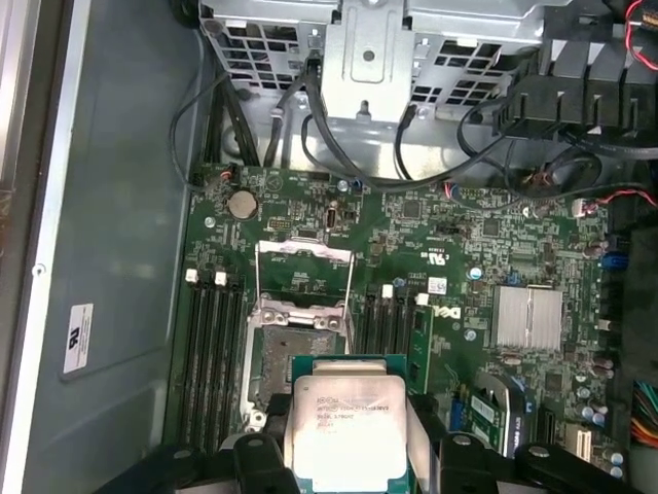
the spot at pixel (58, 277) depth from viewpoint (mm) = 161
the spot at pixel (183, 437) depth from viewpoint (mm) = 287
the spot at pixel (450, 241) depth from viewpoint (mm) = 295
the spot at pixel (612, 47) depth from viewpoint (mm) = 222
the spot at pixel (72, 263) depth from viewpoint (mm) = 175
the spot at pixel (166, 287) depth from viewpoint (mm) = 278
